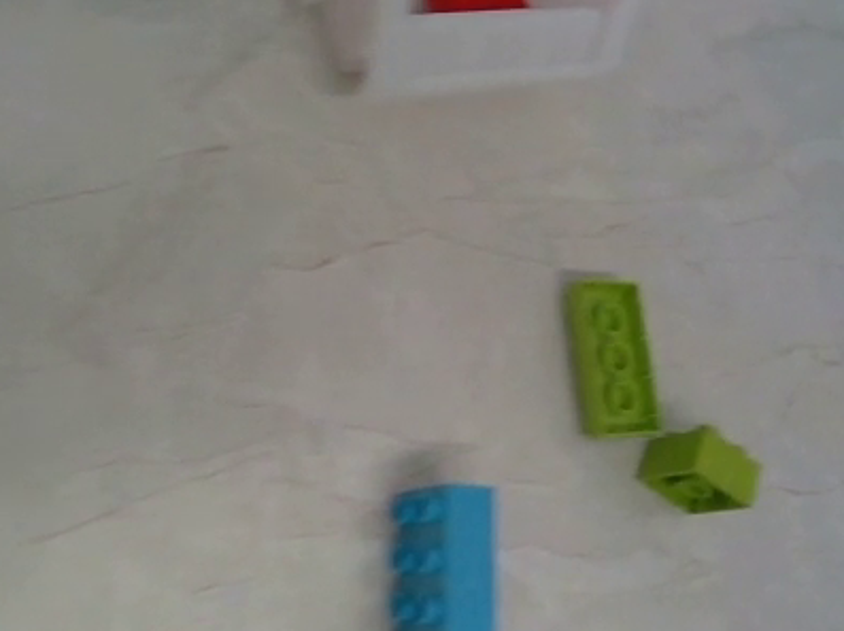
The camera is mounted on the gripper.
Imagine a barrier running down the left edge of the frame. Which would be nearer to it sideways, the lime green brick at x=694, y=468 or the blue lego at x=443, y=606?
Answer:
the blue lego
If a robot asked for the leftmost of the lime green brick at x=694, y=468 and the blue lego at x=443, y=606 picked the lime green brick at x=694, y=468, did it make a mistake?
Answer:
yes
